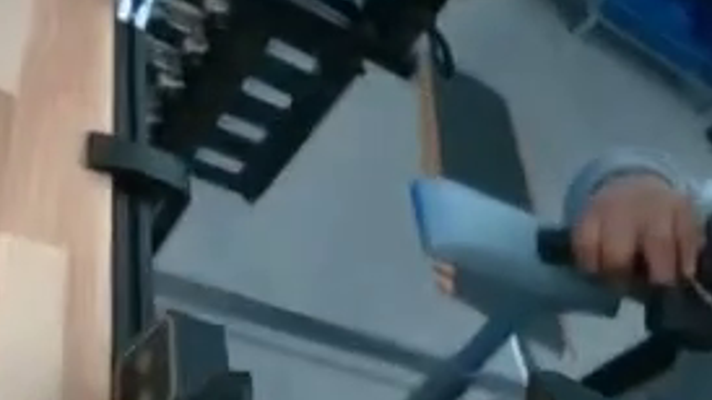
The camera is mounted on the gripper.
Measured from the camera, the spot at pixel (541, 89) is 3.746 m away.
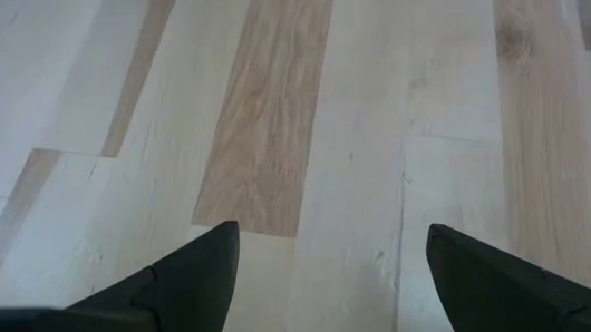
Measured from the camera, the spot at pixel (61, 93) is 0.190 m away.
